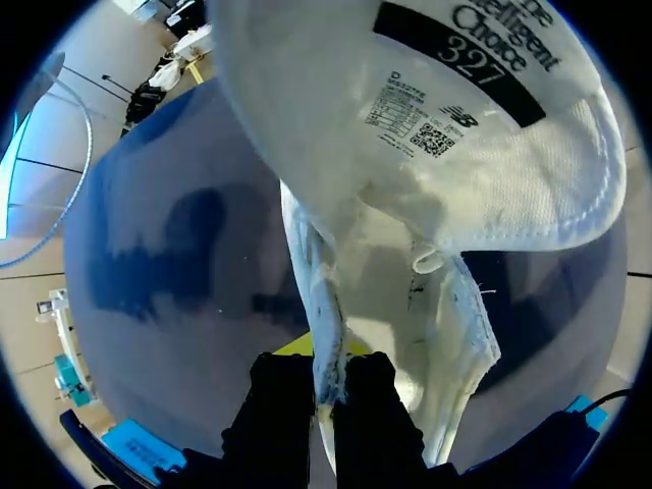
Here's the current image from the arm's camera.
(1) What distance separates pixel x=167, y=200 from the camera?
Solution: about 20.2 cm
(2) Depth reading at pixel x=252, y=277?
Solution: about 18.5 cm
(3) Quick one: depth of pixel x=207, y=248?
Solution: about 19.2 cm
